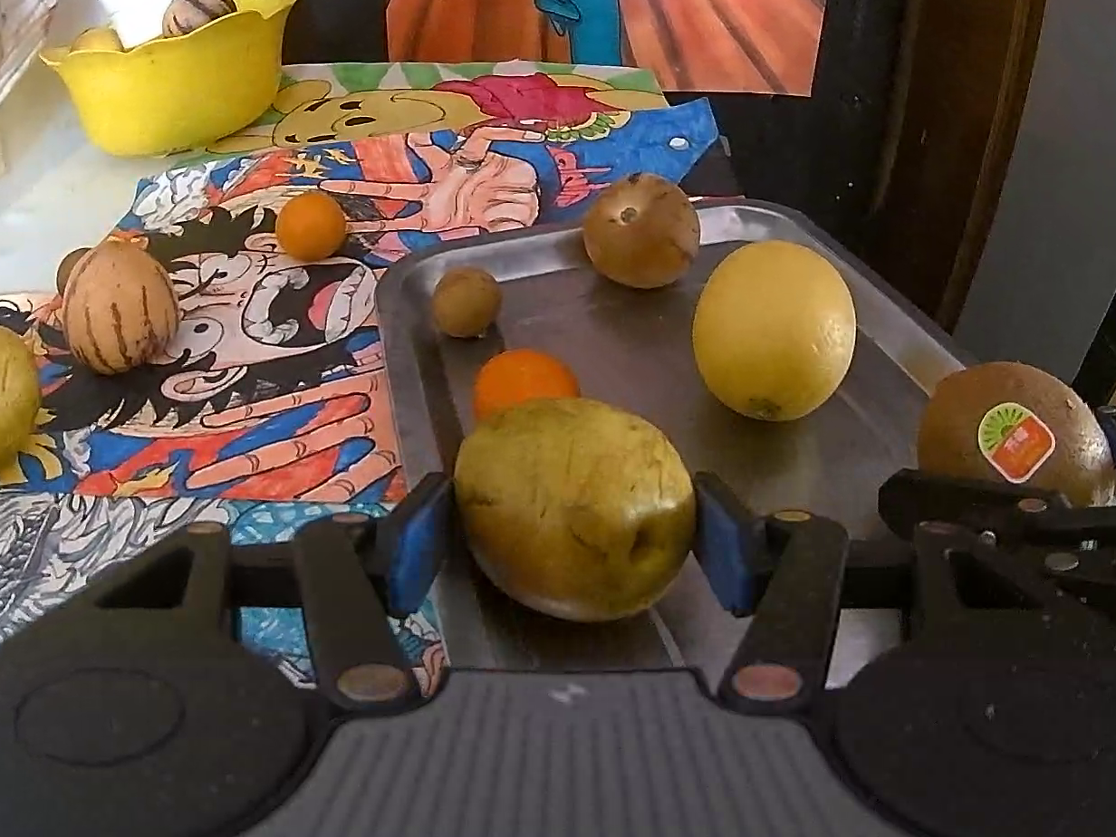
* **the yellow-green pear @ (576, 507) width:** 5 cm
* **lens-to-lemon @ (774, 331) distance:** 19 cm
* **the yellow-green pear @ (576, 507) camera range:** 12 cm
* **distant one of the striped fruit @ (119, 308), the metal tray @ (882, 331):** the metal tray
